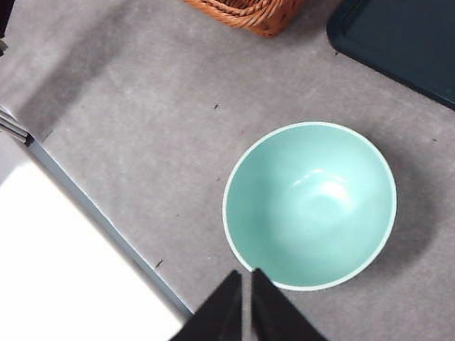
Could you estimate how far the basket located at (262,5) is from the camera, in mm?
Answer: 351mm
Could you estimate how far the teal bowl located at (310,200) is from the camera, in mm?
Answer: 340mm
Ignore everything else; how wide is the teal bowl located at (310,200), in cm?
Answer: 11.3cm
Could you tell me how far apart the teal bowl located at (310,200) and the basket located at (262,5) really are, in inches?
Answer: 6.5in
